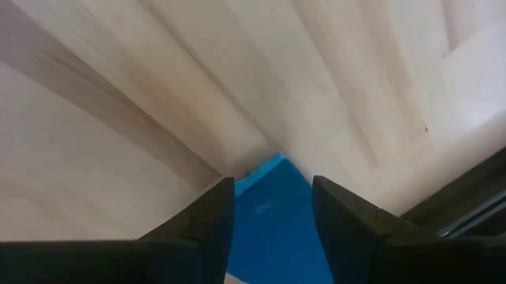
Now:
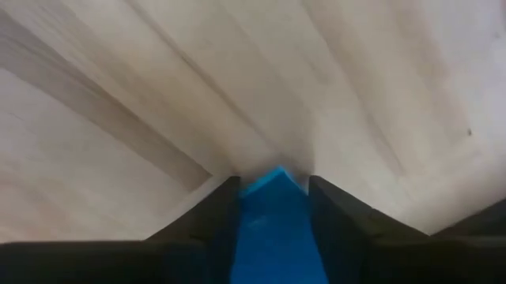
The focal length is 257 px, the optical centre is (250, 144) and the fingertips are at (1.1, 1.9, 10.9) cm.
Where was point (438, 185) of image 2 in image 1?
[402, 173]
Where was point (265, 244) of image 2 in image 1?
[268, 232]
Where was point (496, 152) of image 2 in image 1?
[444, 145]
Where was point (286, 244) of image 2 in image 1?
[286, 230]
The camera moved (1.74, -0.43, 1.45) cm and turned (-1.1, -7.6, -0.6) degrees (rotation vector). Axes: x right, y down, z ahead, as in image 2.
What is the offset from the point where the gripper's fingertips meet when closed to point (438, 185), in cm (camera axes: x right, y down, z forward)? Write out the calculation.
In image 1: (402, 173)
Lens distortion: small
Corrected for the turn = (402, 173) rotated by (1.1, 7.6, 0.6) degrees = (452, 172)
Disparity in x = 452 - 438 = 14 px
Pixels from centre = 452 - 250 = 202 px
Depth = (focal length × move right - pixels from centre × move ahead) / disparity = (257 × 1.74 - 202 × 1.45) / 14 = (447.18 - 292.9) / 14 = 154.28 / 14 = 11.0 cm
Right of the camera = (x - centre x) × depth / focal length = (438 - 250) × 11.0 / 257 = 8.0 cm
Down from the camera = (y - centre y) × depth / focal length = (185 - 144) × 11.0 / 257 = 1.8 cm
Offset = (right, down, depth) - fingertips = (8.0, 1.8, 11.0) - (1.1, 1.9, 10.9) = (6.9, -0.1, 0.1) cm
Between the fingers? no
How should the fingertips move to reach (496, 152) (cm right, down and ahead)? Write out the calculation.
In image 1: (444, 145)
Lens distortion: small
Corrected for the turn = (444, 145) rotated by (1.1, 7.6, 0.6) degrees = (504, 142)
Disparity in y = 142 - 152 = -10 px
Pixels from centre = 142 - 144 = -2 px
Depth = (focal length × move down - pixels from centre × move ahead) / disparity = (257 × (-0.43) - (-2) × 1.45) / (-10) = (-110.51 - (-2.9)) / (-10) = -107.61 / (-10) = 10.8 cm
Right of the camera ≈ 10.5 cm
Down from the camera ≈ 0.4 cm
Offset = (right, down, depth) - fingertips = (10.5, 0.4, 10.8) - (1.1, 1.9, 10.9) = (9.4, -1.5, -0.1) cm
Between the fingers? no
